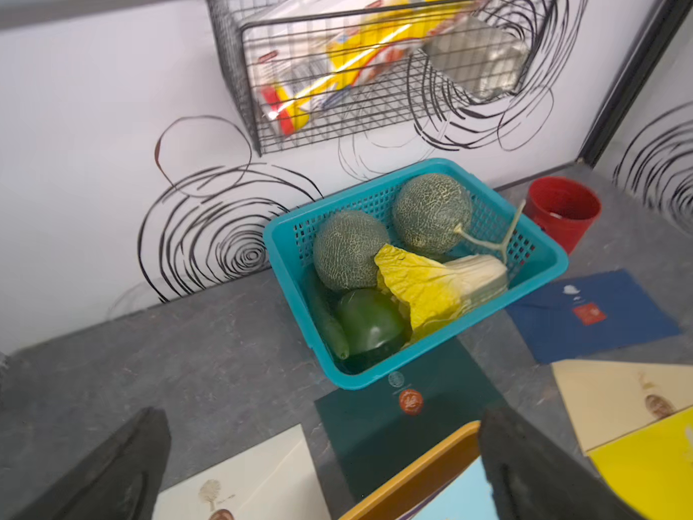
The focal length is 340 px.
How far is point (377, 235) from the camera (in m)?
0.464
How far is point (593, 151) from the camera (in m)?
0.733
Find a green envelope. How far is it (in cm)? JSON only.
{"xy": [387, 421], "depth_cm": 41.6}
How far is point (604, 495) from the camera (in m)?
0.061
